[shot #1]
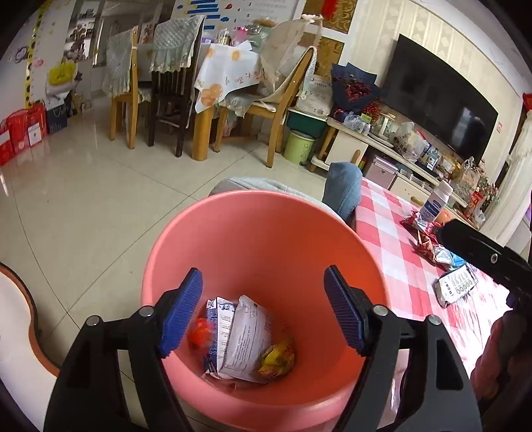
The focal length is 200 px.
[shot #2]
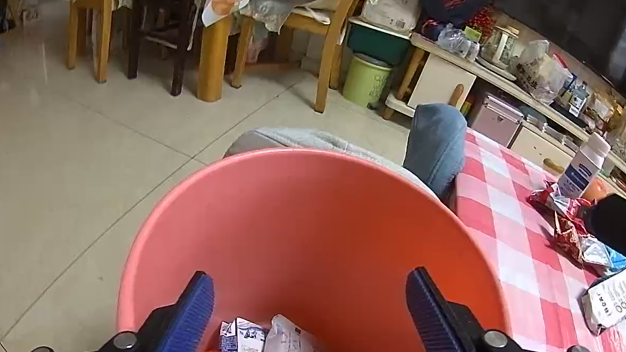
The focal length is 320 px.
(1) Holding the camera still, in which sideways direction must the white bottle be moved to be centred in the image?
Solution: left
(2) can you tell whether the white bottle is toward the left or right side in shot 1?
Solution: right
